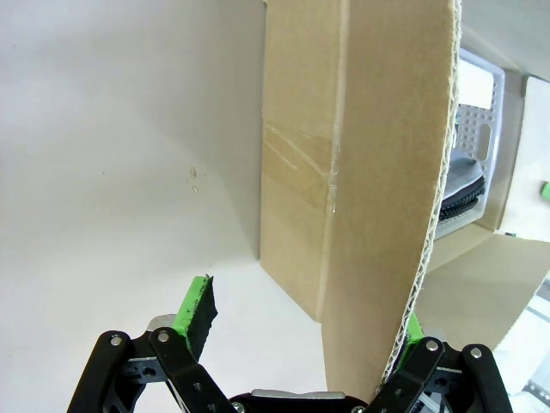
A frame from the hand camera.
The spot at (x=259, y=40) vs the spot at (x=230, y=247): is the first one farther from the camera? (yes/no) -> No.
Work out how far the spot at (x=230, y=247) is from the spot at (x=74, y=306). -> 0.158 m.
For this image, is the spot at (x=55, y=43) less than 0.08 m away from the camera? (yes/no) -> No.
